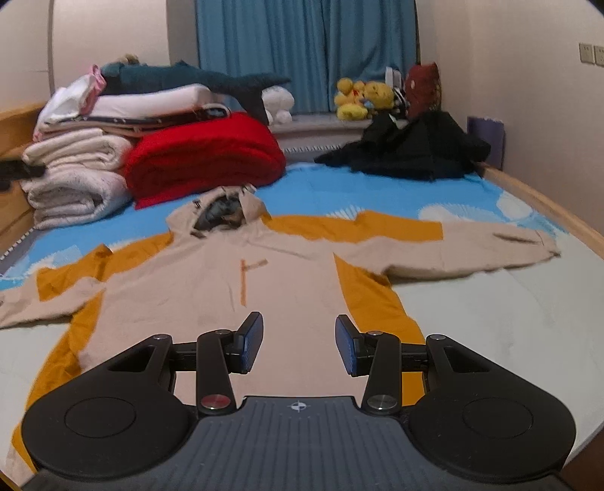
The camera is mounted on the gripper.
Query: Is the surface at <320, 49> farther from the camera than the surface at <457, 116>?
Result: Yes.
Query: Is the surface at <153, 419> or the surface at <222, 85> the nearer one?
Result: The surface at <153, 419>.
Query: which of the surface at <435, 367> and the surface at <228, 278> does the camera see from farther away
Result: The surface at <228, 278>.
